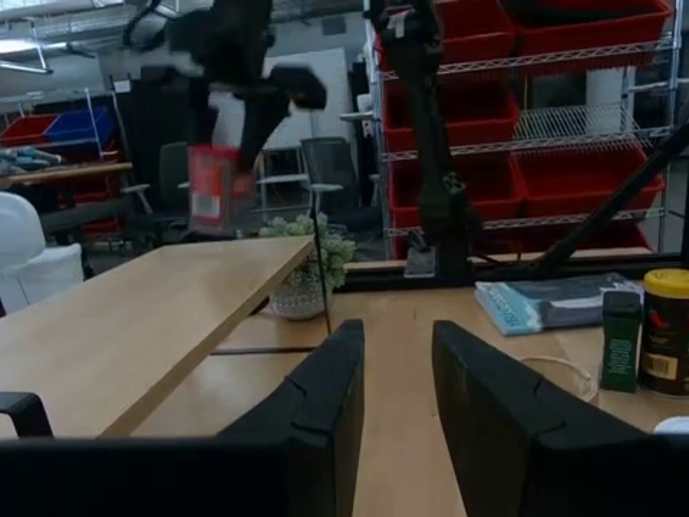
Exercise: find the lateral displacement from the fingertips to the lid @ x=669, y=282. Answer in a sentence.
Answer: To line the gripper up with the lid @ x=669, y=282, it needs to move 25.0 cm to the right.
How far must the end effector move forward until its tips are level with the lid @ x=669, y=282? Answer in a sentence.
Answer: Counting only the direction the gripper points, the lid @ x=669, y=282 is ahead of the jaw tips by 26.8 cm.
